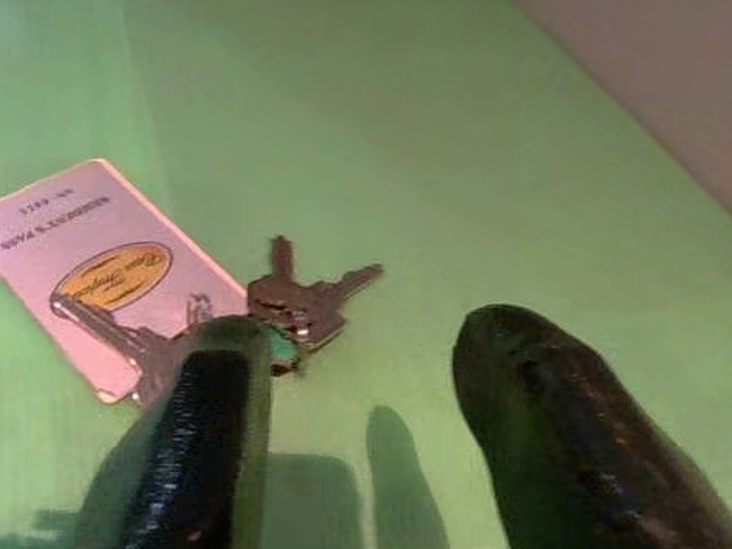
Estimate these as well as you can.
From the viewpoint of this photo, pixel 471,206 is 26 cm away.
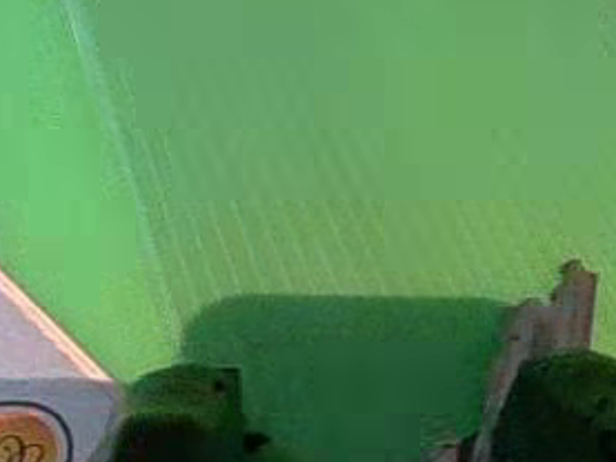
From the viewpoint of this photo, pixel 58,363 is 11 cm away.
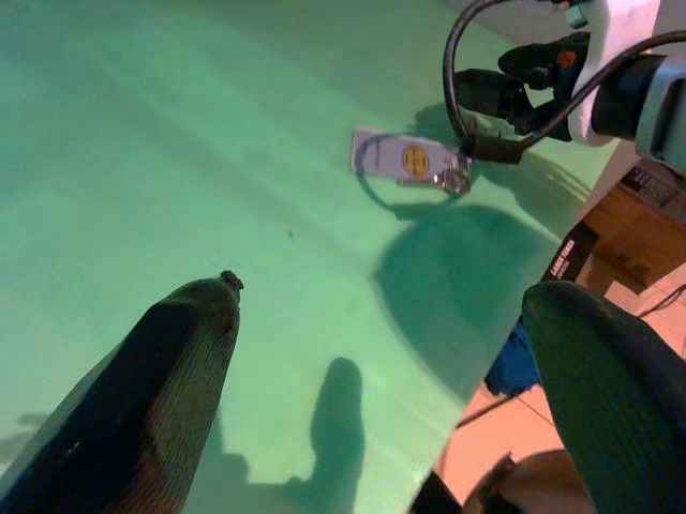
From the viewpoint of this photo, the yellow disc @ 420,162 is 33 cm away.
